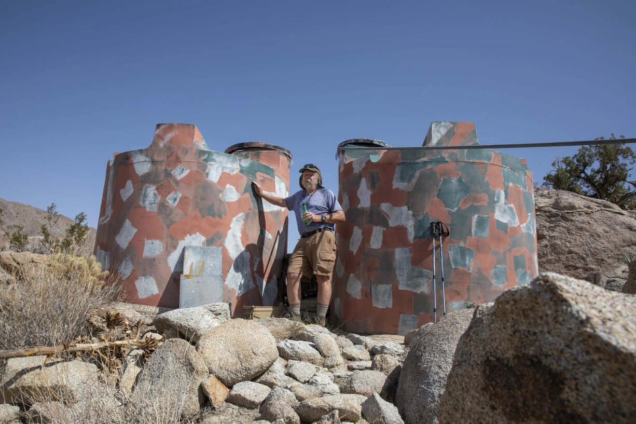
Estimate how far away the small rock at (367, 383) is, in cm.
395.3
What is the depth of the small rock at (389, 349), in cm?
486.7
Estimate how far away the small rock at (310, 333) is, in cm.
499.2
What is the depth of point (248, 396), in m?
3.725
